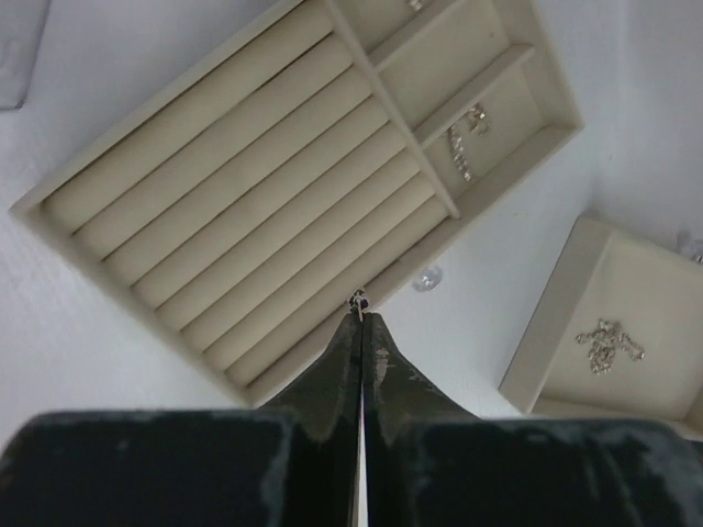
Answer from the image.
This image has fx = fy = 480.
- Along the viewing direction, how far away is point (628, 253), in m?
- 0.32m or so.
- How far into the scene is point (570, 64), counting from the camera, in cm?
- Depth: 26cm.
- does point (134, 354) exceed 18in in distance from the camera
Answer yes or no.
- No
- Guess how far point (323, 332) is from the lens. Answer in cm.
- Roughly 24cm from the viewpoint.
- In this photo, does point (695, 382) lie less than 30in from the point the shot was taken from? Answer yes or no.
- Yes
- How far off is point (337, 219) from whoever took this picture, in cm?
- Depth: 23cm.
